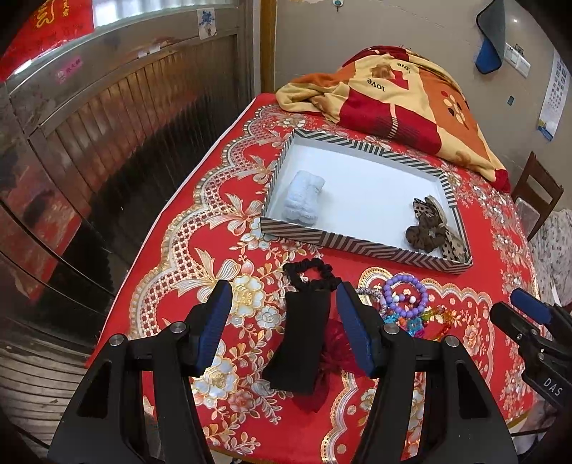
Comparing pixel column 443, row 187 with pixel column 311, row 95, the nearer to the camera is pixel column 443, row 187.
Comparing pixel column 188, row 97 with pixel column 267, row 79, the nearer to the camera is pixel column 188, row 97.
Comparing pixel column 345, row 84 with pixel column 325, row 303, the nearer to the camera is pixel column 325, row 303.
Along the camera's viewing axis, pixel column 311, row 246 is 28.9 cm out.
